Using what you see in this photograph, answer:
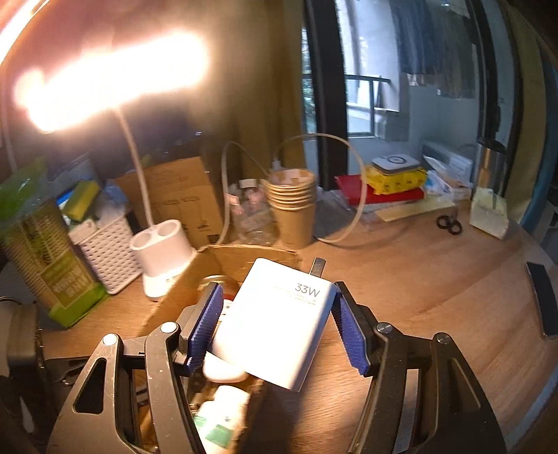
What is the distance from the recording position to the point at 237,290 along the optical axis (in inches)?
8.91

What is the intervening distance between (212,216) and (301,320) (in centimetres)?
27.9

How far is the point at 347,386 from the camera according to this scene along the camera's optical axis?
16.2 cm

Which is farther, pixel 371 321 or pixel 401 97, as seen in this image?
pixel 401 97

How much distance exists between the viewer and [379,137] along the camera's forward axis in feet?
6.17

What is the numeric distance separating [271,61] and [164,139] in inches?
9.64

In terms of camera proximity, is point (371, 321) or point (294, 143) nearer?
point (371, 321)

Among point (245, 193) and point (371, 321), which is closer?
point (371, 321)

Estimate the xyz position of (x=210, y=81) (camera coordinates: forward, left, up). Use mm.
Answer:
(305, 115, 260)

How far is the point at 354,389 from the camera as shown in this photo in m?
0.16

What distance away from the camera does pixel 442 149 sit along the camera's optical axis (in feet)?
4.94

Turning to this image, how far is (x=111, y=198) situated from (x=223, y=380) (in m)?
0.32

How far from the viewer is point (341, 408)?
0.471 feet

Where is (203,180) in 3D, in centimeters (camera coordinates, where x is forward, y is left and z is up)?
(29.4, 10.3, 7.0)

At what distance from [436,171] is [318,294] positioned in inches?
20.53

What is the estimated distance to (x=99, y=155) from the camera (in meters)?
0.34

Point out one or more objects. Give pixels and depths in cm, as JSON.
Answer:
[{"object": "charger", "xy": [275, 321], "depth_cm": 8.9}]

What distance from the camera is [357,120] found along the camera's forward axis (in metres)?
2.04
